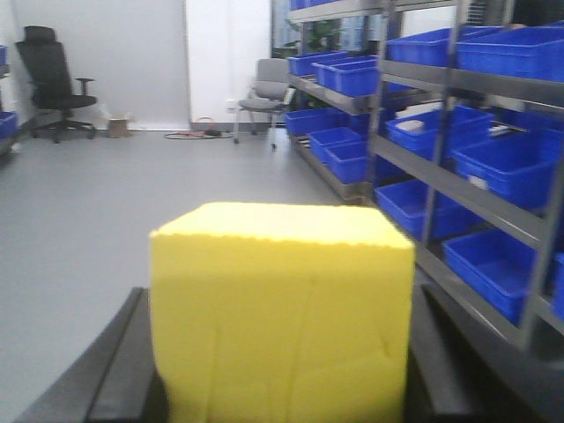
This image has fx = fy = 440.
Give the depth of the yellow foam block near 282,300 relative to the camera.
7.7 centimeters.
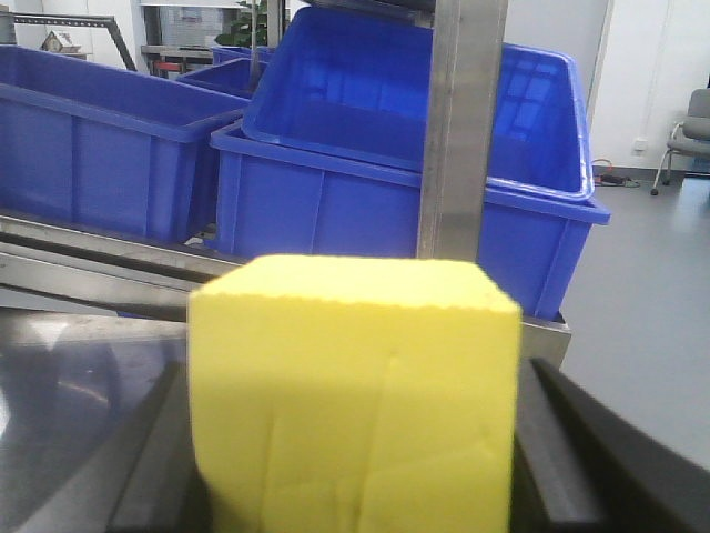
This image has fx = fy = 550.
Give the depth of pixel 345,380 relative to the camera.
7.9 centimeters.
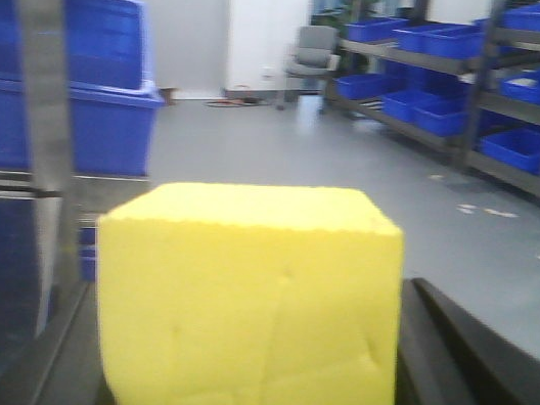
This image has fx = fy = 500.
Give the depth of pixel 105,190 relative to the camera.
90.3 centimeters.
